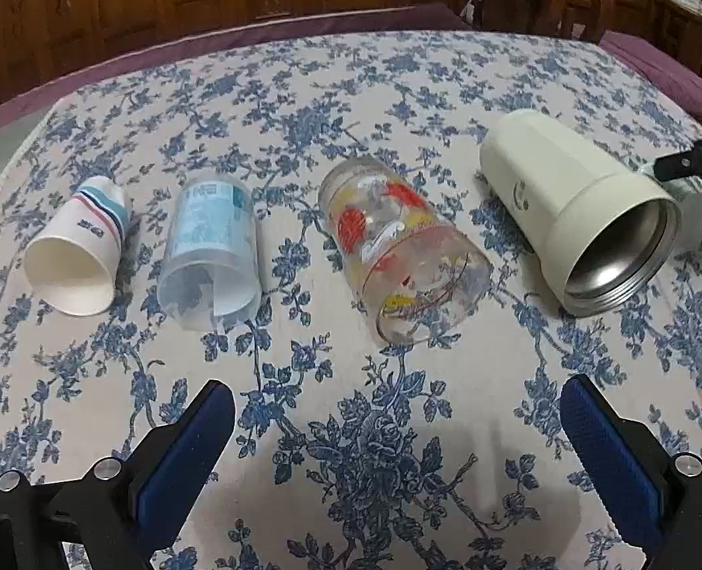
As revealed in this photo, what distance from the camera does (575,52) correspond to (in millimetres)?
535

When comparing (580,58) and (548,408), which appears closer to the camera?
(548,408)

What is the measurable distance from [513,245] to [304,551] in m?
0.227

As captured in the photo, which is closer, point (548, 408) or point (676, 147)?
point (548, 408)

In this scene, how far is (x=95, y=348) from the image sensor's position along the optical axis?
0.228 metres

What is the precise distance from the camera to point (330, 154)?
0.333 m

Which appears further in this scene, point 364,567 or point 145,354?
point 145,354

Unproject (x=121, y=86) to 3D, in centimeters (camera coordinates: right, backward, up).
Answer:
(-36.5, -50.1, 29.6)

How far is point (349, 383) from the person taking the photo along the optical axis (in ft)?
0.688

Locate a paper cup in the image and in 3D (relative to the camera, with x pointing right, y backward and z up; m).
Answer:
[79,254], at (-0.171, -0.213, 0.017)

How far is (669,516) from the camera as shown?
5.1cm

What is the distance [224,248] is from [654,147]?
0.452 m

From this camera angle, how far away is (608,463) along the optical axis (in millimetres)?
77

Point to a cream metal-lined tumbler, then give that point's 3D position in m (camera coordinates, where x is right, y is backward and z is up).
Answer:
(577, 207), at (0.114, -0.181, 0.039)

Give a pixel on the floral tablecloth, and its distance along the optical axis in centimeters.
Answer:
[399,479], 17.7 centimeters

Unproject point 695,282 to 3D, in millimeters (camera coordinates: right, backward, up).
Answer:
(263, -231, -2)

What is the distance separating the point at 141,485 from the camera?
70 millimetres

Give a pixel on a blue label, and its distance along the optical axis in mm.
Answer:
[214, 219], 217 mm

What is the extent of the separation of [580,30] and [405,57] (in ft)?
1.901

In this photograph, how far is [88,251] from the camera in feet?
0.691

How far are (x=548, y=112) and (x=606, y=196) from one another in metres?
0.275

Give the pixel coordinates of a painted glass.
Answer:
[405,250]
